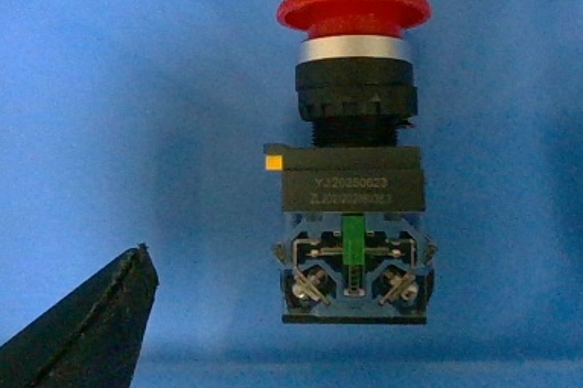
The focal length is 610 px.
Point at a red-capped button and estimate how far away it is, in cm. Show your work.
Location: (356, 6)
Opposite edges: (279, 9), (430, 9)
Span in the image = 430 - 279 = 151 px
True span ≈ 3.4 cm
Distance from the camera = focal length × true span / span in the image = 610 × 3.4 / 151 = 13.7 cm
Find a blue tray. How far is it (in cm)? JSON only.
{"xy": [72, 57], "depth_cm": 17.5}
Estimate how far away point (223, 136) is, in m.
0.168
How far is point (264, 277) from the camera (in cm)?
16.1
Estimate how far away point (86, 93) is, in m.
0.173
